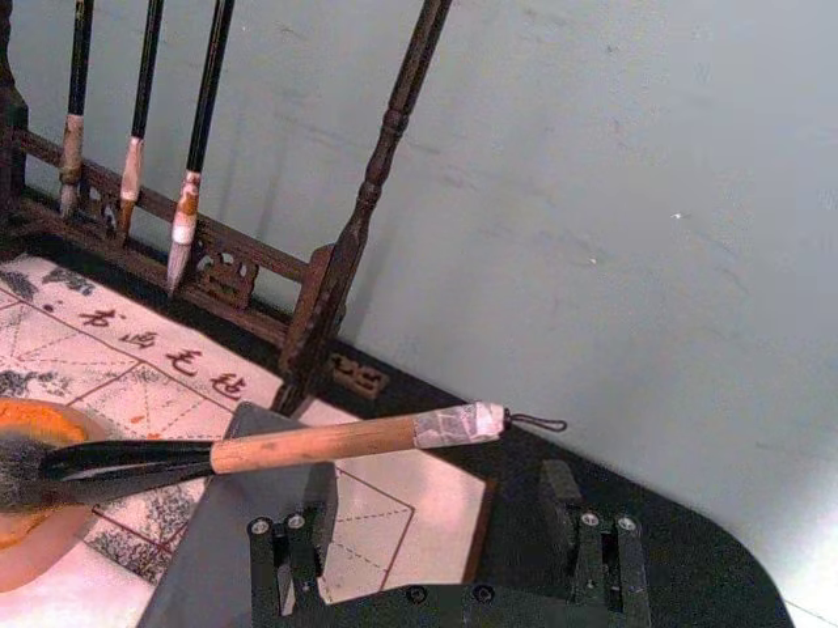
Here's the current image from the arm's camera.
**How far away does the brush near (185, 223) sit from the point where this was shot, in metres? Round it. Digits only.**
0.30

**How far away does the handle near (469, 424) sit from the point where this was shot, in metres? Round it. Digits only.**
0.19

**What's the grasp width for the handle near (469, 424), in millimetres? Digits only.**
12

